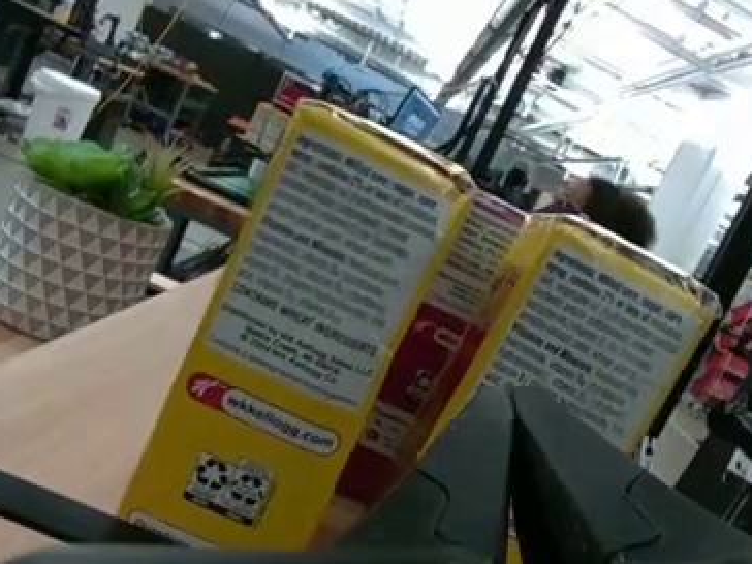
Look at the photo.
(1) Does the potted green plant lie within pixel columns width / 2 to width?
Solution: No
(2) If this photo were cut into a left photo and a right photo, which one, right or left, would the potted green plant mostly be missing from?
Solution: Right
